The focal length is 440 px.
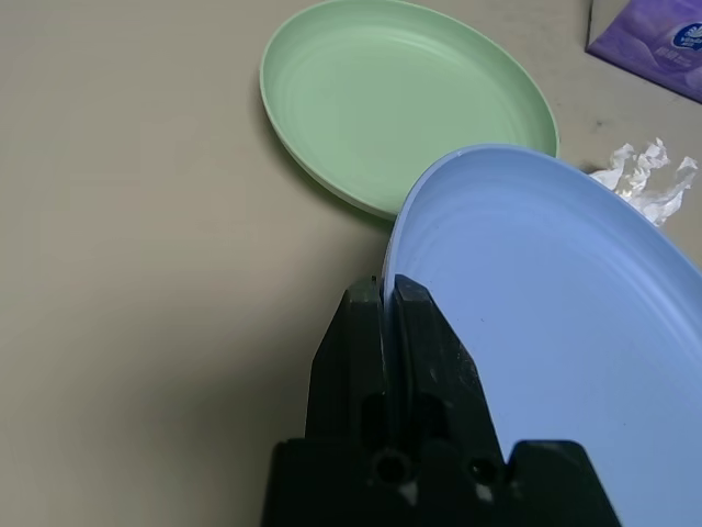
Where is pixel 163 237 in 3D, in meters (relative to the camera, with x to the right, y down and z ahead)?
(-0.092, -0.014, 0.211)

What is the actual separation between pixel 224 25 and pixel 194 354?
9.06 inches

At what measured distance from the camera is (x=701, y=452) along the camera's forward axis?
162mm

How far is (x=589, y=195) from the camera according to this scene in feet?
0.621

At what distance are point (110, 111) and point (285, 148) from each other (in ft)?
0.327

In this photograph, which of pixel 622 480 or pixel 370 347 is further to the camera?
pixel 622 480

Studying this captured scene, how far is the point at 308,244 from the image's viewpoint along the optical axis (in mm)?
228

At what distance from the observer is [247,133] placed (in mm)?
253

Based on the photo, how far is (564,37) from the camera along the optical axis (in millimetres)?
390

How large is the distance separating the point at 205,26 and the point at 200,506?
11.32 inches

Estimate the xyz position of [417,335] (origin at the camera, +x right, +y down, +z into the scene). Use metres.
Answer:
(0.014, 0.015, 0.090)

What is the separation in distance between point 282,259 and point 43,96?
16.4 cm

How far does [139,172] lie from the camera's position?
226 mm

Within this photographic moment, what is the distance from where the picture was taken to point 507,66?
305 mm

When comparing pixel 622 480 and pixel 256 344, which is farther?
pixel 256 344

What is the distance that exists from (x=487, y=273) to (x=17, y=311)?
0.642 ft

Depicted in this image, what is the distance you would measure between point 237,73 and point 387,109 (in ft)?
0.325

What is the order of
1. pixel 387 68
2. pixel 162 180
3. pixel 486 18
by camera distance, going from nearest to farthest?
pixel 162 180 < pixel 387 68 < pixel 486 18

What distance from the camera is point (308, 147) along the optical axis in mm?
251

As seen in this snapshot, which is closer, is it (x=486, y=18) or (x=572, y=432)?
(x=572, y=432)

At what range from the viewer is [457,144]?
280 millimetres

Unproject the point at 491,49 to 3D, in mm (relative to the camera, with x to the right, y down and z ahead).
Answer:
(100, -154, 307)

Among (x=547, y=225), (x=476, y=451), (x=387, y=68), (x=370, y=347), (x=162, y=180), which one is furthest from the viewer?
(x=387, y=68)
